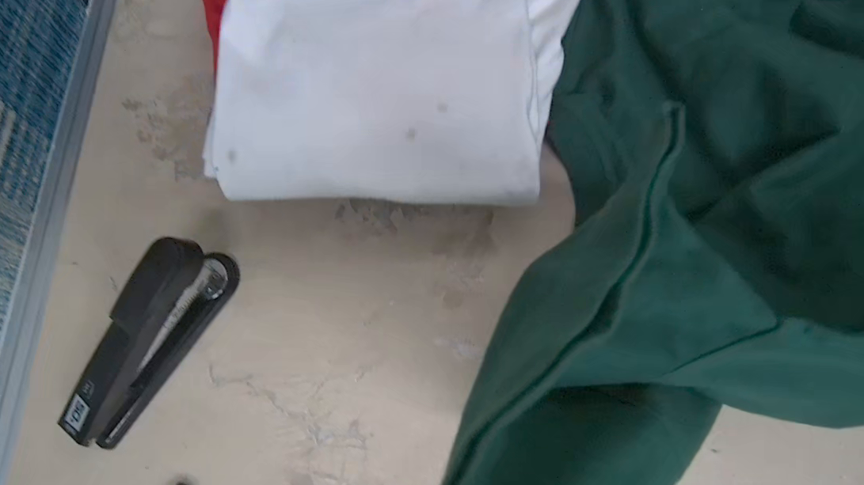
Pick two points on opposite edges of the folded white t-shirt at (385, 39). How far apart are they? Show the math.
Physical size ≈ 23.2 cm
Opposite edges: (217, 37), (560, 43)
Apparent size = √((560 − 217)² + (43 − 37)²) = 343 px
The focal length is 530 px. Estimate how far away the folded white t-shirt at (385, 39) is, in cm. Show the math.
Distance = focal length × physical size ÷ apparent size = 530 × 23.2 ÷ 343 = 35.8 cm
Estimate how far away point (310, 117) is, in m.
0.346
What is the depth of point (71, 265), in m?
0.419
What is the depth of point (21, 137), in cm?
47.2
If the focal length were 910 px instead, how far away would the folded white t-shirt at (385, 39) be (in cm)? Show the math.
Distance = focal length × physical size ÷ apparent size = 910 × 23.2 ÷ 343 = 61.6 cm
